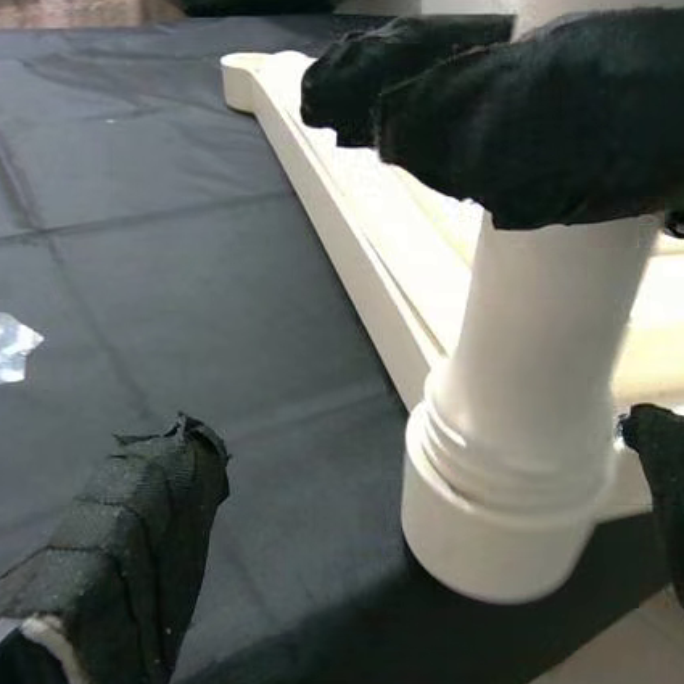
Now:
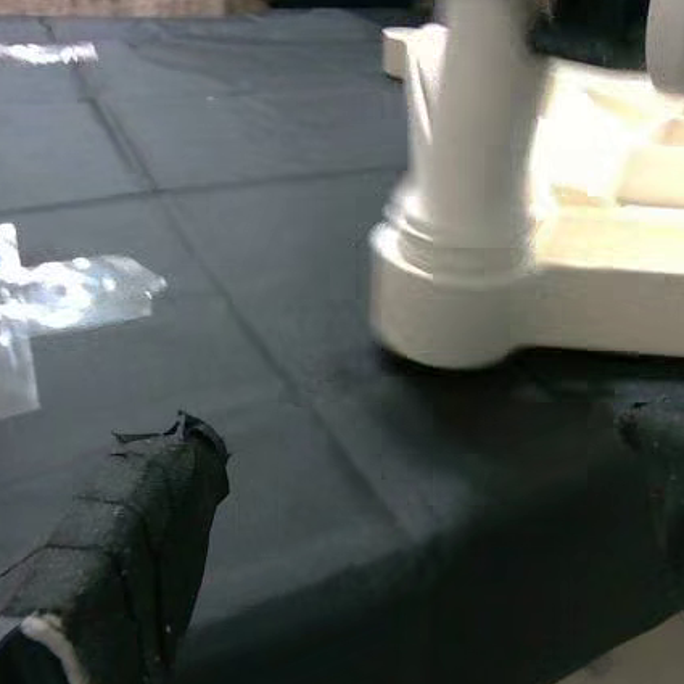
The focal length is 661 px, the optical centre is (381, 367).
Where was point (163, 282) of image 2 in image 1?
[40, 339]
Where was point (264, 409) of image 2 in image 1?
hidden
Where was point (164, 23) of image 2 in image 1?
[69, 35]
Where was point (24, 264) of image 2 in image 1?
out of view
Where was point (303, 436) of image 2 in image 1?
hidden
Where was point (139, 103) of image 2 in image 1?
[32, 130]
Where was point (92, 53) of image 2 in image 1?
out of view
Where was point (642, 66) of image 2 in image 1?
moved
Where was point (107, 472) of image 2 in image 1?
on the gripper
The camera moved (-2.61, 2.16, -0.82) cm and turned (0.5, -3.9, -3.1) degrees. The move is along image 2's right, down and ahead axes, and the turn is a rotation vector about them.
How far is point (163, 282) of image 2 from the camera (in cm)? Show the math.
In image 1: (40, 339)
Lens distortion: small
With the camera's turn undone = (40, 339) rotated by (-0.5, 3.9, 3.1) degrees = (97, 329)
Disparity in x = 97 - 163 = -66 px
Pixels from centre = 97 - 381 = -284 px
Depth = (focal length * move right - pixels from centre * move ahead) / disparity = (661 * (-2.61) - (-284) * (-0.82)) / (-66) = (-1725.21 - 232.88) / (-66) = -1958.09 / (-66) = 29.7 cm
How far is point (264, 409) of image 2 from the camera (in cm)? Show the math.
In image 1: hidden, so can't triangulate
Estimated depth ~ 23.3 cm
